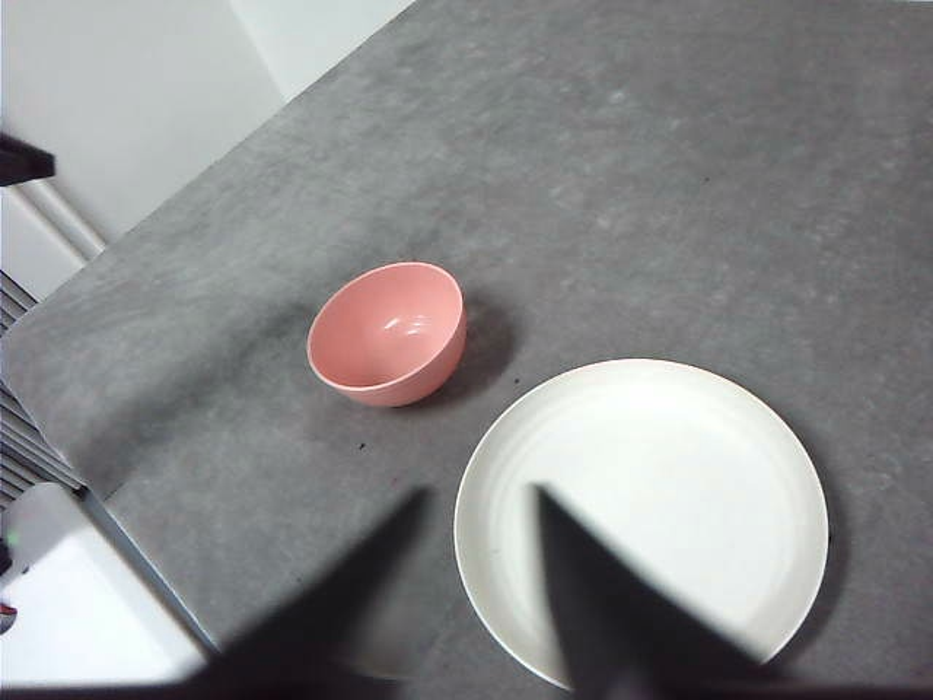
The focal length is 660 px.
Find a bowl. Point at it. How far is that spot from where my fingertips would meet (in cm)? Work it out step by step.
Where the fingertips would meet: at (483, 505), depth ≈ 12.3 cm
Bowl: at (388, 334), depth ≈ 53.0 cm
Forward = object depth − fingertip depth = 53.0 − 12.3 = 40.7 cm
Right of the fingertips ≈ -7.3 cm
Down from the fingertips ≈ -4.0 cm
Total distance = √(forward² + right² + down²) = √(40.7² + (-7.3)² + (-4.0)²) = 41.5 cm
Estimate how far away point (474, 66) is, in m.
0.786
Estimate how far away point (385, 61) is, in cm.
86.2
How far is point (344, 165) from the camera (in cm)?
73.4
